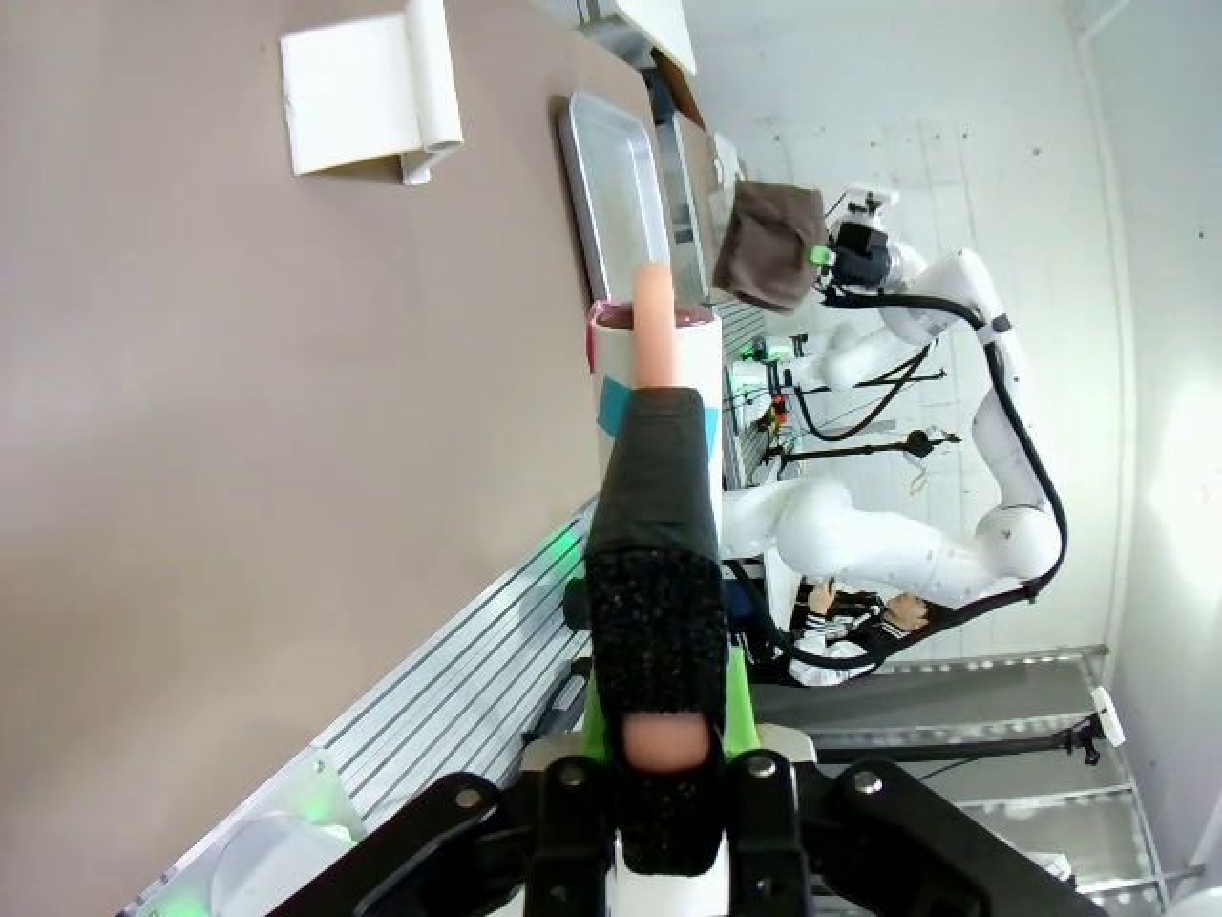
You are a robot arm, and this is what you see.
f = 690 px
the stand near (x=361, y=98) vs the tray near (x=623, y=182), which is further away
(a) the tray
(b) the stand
a
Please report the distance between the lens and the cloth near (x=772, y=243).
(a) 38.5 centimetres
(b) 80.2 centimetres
b
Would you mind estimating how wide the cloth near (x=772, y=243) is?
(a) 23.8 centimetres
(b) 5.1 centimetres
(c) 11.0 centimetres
c
